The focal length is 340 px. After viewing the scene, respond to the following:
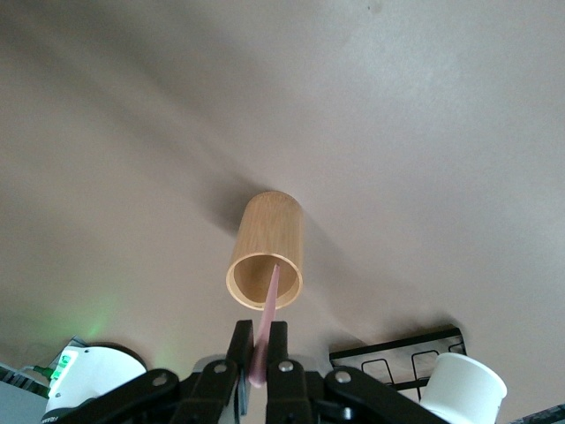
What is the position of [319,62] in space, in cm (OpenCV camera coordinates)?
(3.6, -15.6, 35.0)

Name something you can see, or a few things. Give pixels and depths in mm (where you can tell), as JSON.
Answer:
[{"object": "pale-pink chopstick", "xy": [270, 300], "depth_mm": 208}, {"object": "black wire rack", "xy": [397, 352]}, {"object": "white cup", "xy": [467, 389], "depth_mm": 441}]

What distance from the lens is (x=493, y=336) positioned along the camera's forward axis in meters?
0.55

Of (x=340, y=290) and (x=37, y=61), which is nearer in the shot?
(x=37, y=61)

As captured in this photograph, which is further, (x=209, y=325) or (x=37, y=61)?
(x=209, y=325)

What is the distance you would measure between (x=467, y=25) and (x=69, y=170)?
484 millimetres

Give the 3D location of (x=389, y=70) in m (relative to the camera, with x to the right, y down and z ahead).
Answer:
(0.108, -0.147, 0.350)

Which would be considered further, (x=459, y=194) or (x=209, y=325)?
(x=209, y=325)

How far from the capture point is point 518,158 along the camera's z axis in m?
0.39

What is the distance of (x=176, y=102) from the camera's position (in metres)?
0.38

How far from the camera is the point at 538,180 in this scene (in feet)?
1.33

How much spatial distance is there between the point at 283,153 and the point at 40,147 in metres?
0.30

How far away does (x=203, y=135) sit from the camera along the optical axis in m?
0.40

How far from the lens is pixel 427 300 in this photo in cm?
52.1

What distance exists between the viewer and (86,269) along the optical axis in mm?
532

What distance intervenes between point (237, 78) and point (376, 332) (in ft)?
1.47

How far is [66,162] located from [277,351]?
42.5 cm

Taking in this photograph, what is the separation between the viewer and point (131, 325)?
0.60 meters
